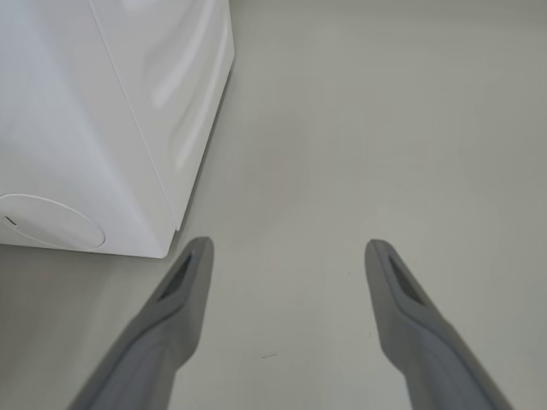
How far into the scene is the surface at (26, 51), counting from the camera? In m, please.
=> Approximately 0.21 meters.
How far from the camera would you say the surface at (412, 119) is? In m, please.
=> Approximately 0.55 meters.
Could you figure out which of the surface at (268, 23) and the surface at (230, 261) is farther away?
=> The surface at (268, 23).
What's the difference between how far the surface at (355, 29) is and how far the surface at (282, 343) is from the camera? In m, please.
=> Approximately 0.32 meters.
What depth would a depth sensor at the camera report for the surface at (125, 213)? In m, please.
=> Approximately 0.35 meters.
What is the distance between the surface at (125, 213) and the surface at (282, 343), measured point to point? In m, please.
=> Approximately 0.19 meters.
